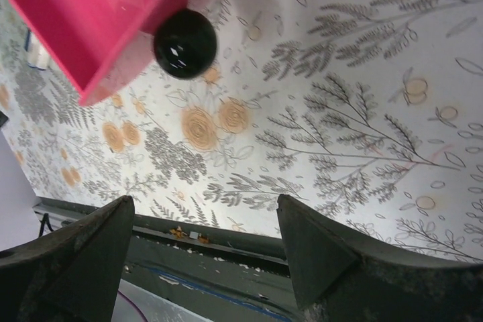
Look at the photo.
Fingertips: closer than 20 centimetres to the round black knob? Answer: Yes.
